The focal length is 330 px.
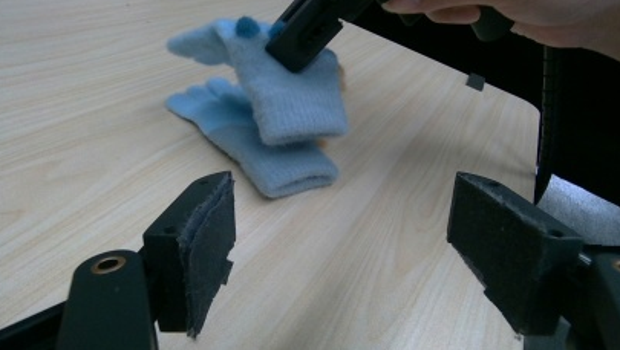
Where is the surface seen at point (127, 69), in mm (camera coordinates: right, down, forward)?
(-148, -86, 269)

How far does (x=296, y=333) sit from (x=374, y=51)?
0.370 metres

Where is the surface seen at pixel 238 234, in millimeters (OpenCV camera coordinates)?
(-38, 32, 178)

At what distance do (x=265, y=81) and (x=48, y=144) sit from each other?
133 mm

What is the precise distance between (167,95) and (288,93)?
0.121 meters

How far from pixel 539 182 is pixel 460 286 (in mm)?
164

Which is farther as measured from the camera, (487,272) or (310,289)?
(310,289)

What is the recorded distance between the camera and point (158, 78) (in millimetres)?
269

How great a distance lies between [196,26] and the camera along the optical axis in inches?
14.09

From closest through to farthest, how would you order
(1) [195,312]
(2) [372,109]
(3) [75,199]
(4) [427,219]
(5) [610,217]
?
(1) [195,312] < (3) [75,199] < (4) [427,219] < (2) [372,109] < (5) [610,217]

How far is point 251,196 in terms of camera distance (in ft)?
0.652

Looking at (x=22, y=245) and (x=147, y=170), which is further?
(x=147, y=170)

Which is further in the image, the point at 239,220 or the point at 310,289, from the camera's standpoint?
the point at 239,220

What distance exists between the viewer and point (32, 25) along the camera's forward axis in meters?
0.287

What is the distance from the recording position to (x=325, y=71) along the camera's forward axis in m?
0.198

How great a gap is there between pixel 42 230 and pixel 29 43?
0.649 feet

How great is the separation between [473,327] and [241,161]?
155 mm

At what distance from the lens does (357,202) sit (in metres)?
0.215

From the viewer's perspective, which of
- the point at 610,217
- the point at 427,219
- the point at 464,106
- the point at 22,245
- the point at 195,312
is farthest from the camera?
the point at 610,217

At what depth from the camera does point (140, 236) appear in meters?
0.164

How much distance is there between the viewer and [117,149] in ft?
0.666

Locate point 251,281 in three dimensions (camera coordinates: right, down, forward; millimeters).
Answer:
(-28, 51, 160)

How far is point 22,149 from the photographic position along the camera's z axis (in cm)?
18.7
